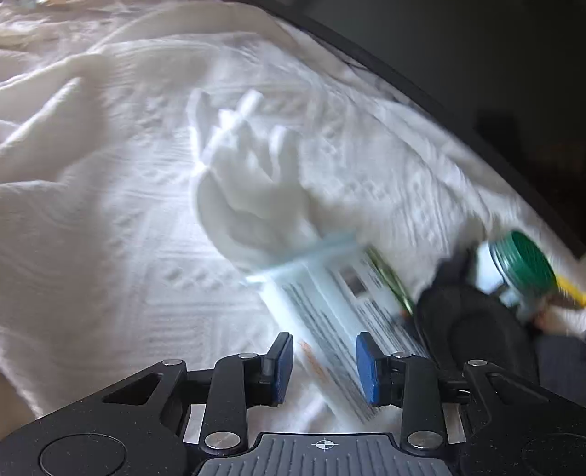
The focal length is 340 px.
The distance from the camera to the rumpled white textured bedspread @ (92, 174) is 20cm.
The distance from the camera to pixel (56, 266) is 15cm.
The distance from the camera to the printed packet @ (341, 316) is 19cm.
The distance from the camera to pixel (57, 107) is 20cm.
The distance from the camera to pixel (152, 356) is 15cm.
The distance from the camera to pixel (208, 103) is 26cm.
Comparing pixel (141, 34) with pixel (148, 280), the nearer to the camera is pixel (148, 280).
